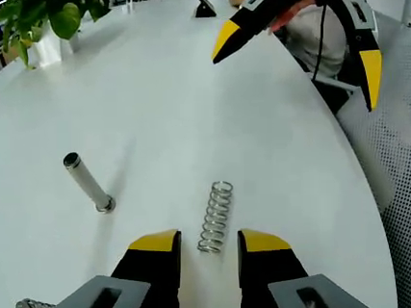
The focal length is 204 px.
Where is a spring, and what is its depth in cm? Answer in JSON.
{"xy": [216, 216], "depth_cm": 13.2}
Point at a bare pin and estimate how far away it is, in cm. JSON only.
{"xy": [88, 182], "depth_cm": 11.7}
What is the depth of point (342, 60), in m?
0.68
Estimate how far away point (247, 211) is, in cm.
14.1
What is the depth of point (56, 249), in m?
0.11
